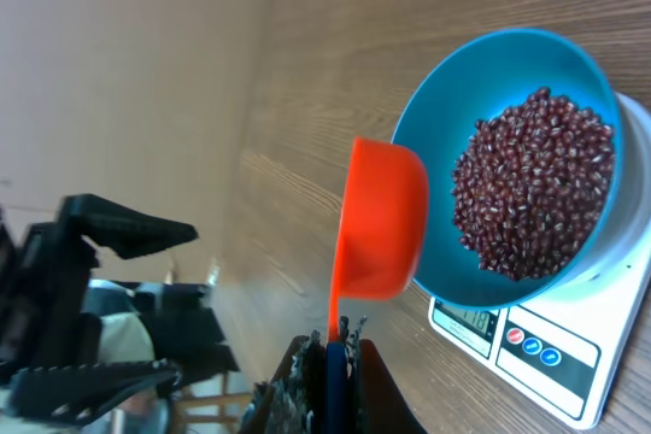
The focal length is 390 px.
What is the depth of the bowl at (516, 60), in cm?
23.6
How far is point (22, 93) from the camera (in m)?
0.730
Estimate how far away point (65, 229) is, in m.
0.258
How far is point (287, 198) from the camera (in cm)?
69.9
